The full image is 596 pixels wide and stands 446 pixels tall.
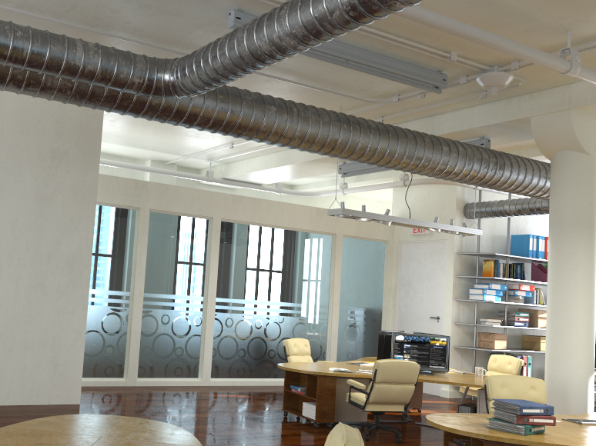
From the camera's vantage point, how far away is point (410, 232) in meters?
14.7

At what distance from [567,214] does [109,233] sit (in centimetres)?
667

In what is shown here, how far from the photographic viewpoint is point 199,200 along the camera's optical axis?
39.9ft

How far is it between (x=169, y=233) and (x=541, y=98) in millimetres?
6083

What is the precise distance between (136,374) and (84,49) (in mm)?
7099

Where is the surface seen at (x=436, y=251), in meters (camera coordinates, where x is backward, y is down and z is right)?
(-14.29, 0.58, 2.68)

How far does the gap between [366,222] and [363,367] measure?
15.9 ft

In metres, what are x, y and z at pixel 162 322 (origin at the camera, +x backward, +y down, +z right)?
(-11.65, 1.74, -2.34)

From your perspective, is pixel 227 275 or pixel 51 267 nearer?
pixel 51 267

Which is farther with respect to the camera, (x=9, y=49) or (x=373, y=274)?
(x=373, y=274)

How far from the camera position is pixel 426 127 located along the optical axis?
34.4 feet

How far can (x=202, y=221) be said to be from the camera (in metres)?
12.3

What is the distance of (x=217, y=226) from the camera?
12375mm

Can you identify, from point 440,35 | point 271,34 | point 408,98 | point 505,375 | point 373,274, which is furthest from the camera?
point 373,274

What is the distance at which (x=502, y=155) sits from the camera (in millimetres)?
9604

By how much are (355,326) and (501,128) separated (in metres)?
5.91

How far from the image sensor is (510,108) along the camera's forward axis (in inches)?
371

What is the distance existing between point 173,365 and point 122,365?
977mm

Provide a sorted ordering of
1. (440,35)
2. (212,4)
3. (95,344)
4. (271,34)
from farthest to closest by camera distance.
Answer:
(95,344) > (440,35) > (212,4) > (271,34)

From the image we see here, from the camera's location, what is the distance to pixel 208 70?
545cm

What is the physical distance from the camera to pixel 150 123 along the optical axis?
11.3 metres

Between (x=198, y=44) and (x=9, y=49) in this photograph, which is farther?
(x=198, y=44)

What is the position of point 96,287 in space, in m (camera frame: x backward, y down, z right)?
(-10.91, 1.08, -3.30)
